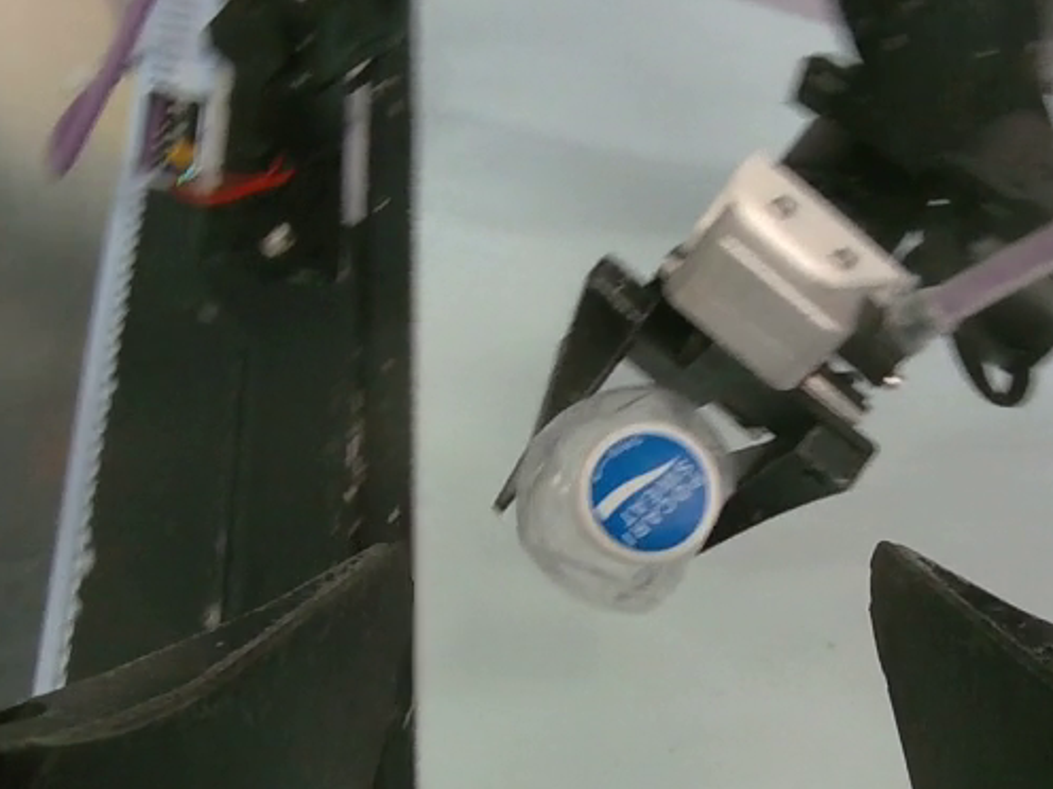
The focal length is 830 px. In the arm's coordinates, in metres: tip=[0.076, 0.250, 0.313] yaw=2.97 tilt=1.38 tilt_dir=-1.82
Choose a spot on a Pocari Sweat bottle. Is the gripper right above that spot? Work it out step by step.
Pocari Sweat bottle: pixel (623, 484)
Where the gripper would land: (410, 750)
Offset right in the picture ≈ 0.000 m
Offset up in the picture ≈ 0.014 m
Picture right, in the arm's axes = (cos(yaw), sin(yaw)) = (cos(2.97), sin(2.97)) = (-0.985, 0.171)
Picture up, in the arm's axes = (-sin(yaw), cos(yaw)) = (-0.171, -0.985)
Move = offset right × picture right + offset up × picture up = 0.000 × (-0.985, 0.171) + 0.014 × (-0.171, -0.985) = (-0.002, -0.014) m
New position = tip + move = (0.076, 0.250) + (-0.002, -0.014) = (0.074, 0.236) m
Length of the move = √((-0.002)² + (-0.014)²) = 0.014 m
Lined up (within 0.02 m)? 0.014 < 0.02, so yes
